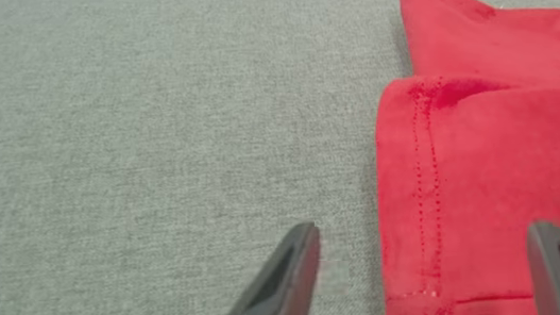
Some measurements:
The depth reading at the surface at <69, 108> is 0.248 m.
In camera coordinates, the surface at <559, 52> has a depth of 0.232 m.
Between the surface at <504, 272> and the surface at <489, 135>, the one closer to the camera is the surface at <504, 272>.
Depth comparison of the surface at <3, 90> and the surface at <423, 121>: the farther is the surface at <3, 90>.
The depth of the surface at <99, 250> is 0.185 m.
